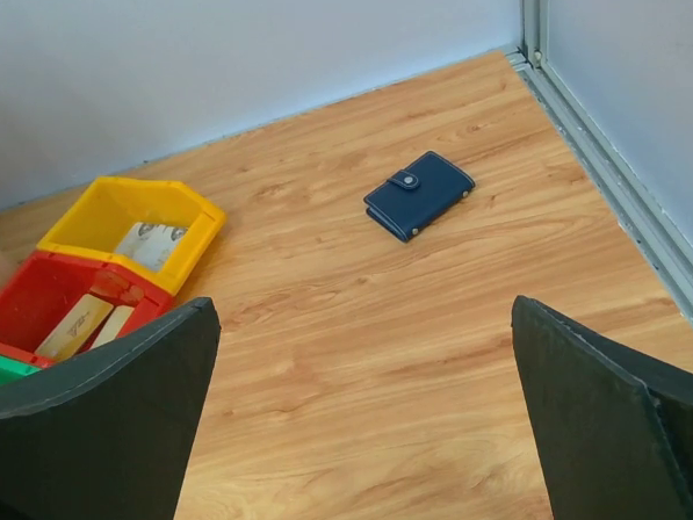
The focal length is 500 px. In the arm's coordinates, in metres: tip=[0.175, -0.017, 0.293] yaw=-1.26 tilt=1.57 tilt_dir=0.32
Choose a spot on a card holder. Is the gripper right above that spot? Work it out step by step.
Card holder: pixel (419, 194)
Where the gripper would land: (453, 518)
Error right in the image ≈ -0.001 m
Error up in the image ≈ 0.321 m
Image right, in the arm's axes = (cos(yaw), sin(yaw)) = (cos(-1.26), sin(-1.26)) = (0.306, -0.952)
Image up, in the arm's axes = (-sin(yaw), cos(yaw)) = (0.952, 0.306)
Move = error right × image right + error up × image up = -0.001 × (0.306, -0.952) + 0.321 × (0.952, 0.306) = (0.305, 0.099) m
New position = tip + move = (0.175, -0.017) + (0.305, 0.099) = (0.480, 0.082) m
Length of the move = √(0.305² + 0.099²) = 0.321 m
Lined up (within 0.02 m)? 0.321 ≥ 0.02, so no
